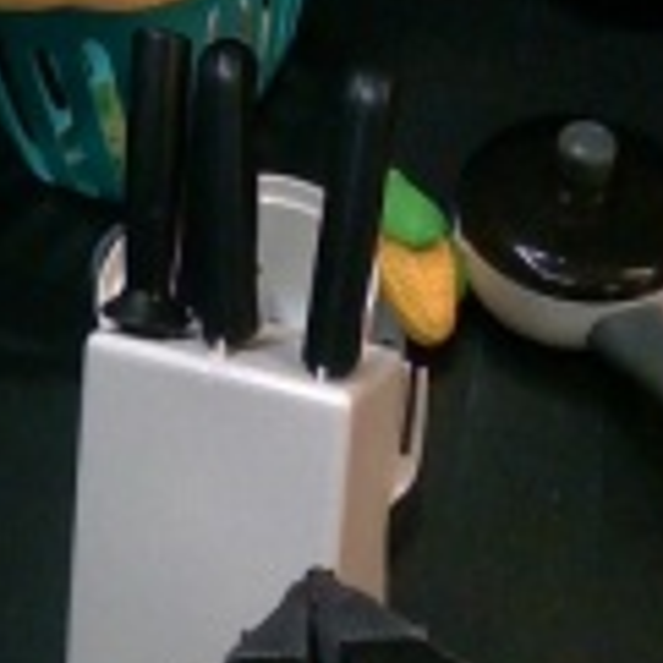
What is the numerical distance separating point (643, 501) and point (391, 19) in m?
0.352

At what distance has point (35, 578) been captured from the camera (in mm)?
336

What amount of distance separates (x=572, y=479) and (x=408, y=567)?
0.255ft

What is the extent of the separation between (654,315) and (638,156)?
73 millimetres

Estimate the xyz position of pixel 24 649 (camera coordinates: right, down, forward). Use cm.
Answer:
(-11.8, 9.1, 31.6)

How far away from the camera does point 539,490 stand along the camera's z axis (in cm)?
35.5

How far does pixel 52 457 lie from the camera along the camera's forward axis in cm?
37.7

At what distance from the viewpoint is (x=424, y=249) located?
0.400 m

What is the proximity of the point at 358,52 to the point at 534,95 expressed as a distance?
11.9 cm

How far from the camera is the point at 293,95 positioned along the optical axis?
1.842ft

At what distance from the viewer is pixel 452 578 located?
330 mm

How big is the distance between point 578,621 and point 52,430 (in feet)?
0.774

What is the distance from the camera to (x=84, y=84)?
44.2cm

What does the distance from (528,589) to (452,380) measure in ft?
0.307

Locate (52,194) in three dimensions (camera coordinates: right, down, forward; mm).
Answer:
(-163, -59, 504)

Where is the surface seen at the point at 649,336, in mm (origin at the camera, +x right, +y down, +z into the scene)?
(131, 2, 362)

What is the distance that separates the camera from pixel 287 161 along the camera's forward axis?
1.689 ft

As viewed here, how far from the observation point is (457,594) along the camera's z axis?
0.326m
